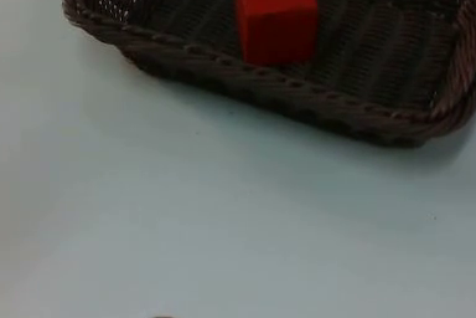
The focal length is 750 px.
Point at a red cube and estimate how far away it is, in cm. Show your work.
Location: (277, 1)
Edge pixels: (237, 19), (317, 10)
Size in pixels = √((317 − 237)² + (19 − 10)²) = 81 px
True size ≈ 5.6 cm
Depth = focal length × true size / size in pixels = 750 × 5.6 / 81 = 51.9 cm
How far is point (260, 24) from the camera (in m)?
0.513
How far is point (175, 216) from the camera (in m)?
0.478
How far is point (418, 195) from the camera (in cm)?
47.9
